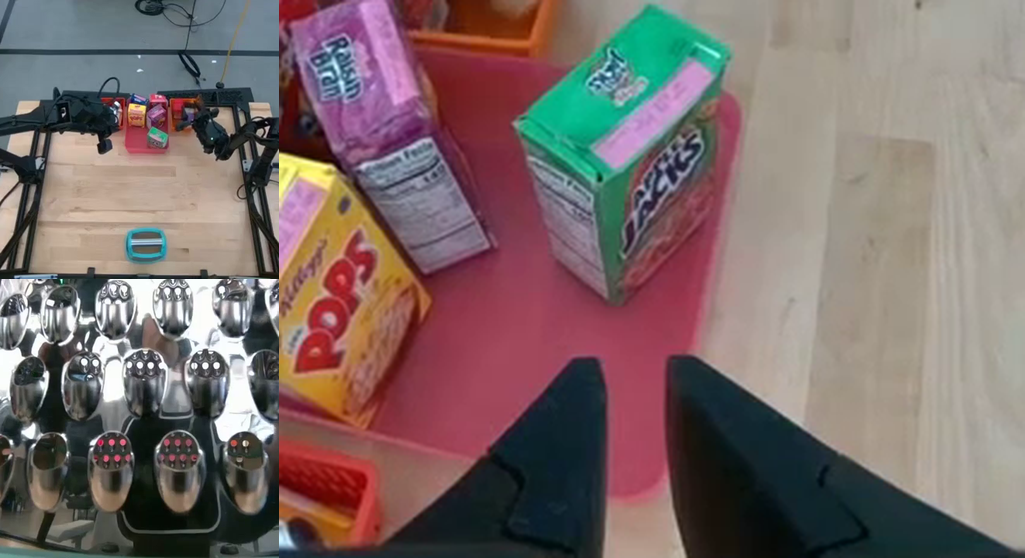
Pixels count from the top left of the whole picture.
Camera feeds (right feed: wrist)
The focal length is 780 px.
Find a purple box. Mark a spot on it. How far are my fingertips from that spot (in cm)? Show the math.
Where the fingertips would meet: at (626, 383), depth ≈ 11.0 cm
Purple box: at (380, 120), depth ≈ 28.6 cm
Forward = object depth − fingertip depth = 28.6 − 11.0 = 17.6 cm
Right of the fingertips ≈ -7.4 cm
Down from the fingertips ≈ -6.6 cm
Total distance = √(forward² + right² + down²) = √(17.6² + (-7.4)² + (-6.6)²) = 20.2 cm
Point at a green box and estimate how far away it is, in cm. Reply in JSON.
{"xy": [620, 144], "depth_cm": 27.2}
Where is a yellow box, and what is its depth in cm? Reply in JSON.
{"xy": [289, 276], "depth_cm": 27.4}
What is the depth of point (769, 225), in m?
0.383
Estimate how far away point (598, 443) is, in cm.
8.0
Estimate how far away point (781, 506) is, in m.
0.064
